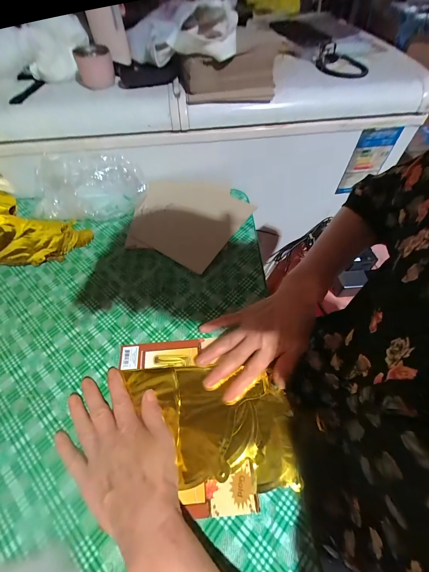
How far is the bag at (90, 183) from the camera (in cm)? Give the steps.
Edges: (37, 185), (145, 187)
Real size ≈ 21.2 cm
Apparent size = √((145 - 37)² + (187 - 185)²) = 108 px
Focal length ≈ 250 px
Depth = focal length · real size / apparent size = 250 · 21.2 / 108 = 49.1 cm
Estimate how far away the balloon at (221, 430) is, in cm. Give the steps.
Edges: (135, 409), (290, 409)
Real size ≈ 18.9 cm
Apparent size = 290 - 135 = 155 px
Depth = focal length · real size / apparent size = 250 · 18.9 / 155 = 30.5 cm
